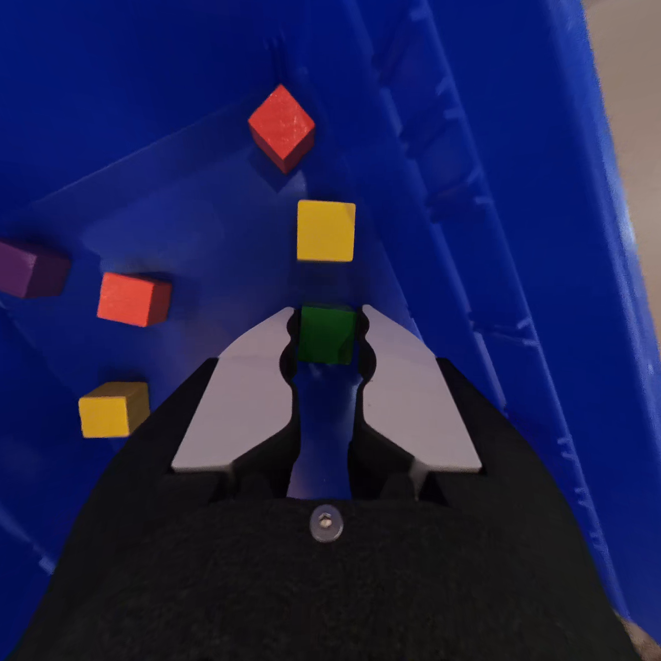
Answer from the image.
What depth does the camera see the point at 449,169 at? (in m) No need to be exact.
0.08 m
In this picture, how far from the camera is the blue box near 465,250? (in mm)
94 mm
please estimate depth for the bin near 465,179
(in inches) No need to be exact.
3 in
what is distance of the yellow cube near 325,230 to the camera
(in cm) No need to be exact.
12 cm
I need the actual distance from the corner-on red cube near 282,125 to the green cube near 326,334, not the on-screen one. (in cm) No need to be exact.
9 cm
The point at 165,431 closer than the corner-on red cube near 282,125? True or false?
true
